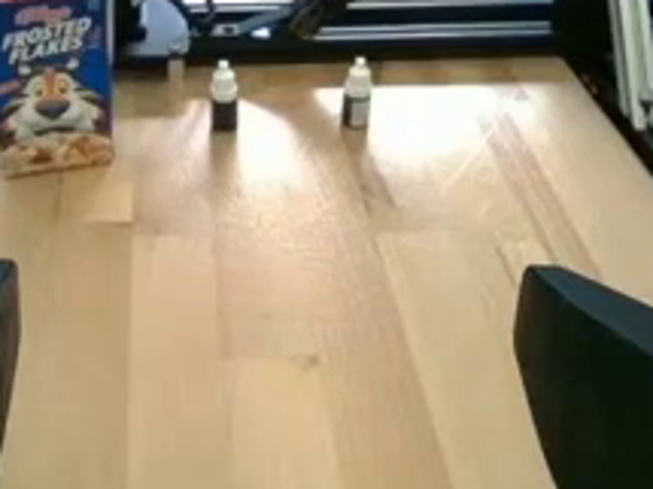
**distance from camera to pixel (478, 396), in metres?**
0.497 m.

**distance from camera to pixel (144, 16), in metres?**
0.734 m.

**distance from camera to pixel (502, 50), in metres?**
0.775 m.

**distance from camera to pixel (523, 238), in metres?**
0.598 m.

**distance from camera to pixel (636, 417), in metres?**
0.090 m.

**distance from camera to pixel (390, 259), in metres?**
0.572 m.

